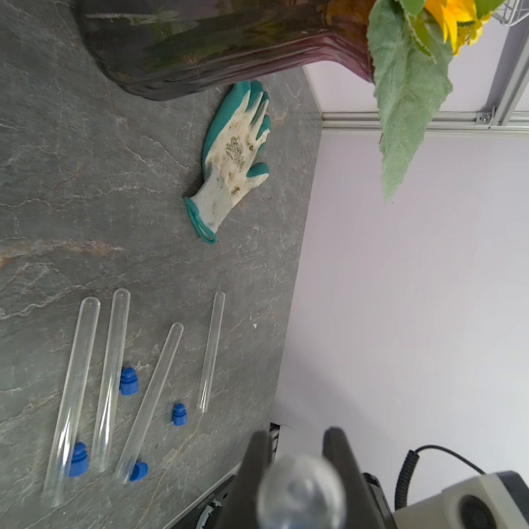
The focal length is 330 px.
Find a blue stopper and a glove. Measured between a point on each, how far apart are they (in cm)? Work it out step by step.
Blue stopper: pixel (79, 457), depth ≈ 26.8 cm
Glove: pixel (237, 134), depth ≈ 41.9 cm
Offset in the image plane ≈ 31.5 cm
Depth offset = 41.9 - 26.8 = 15.1 cm
Straight-line distance = √(offset in the image plane² + depth offset²) = √(31.5² + 15.1²) = 34.9 cm
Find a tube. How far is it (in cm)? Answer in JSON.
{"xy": [65, 428], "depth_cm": 26.3}
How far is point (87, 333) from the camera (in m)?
0.266
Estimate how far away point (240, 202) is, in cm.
47.9
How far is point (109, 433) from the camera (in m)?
0.302
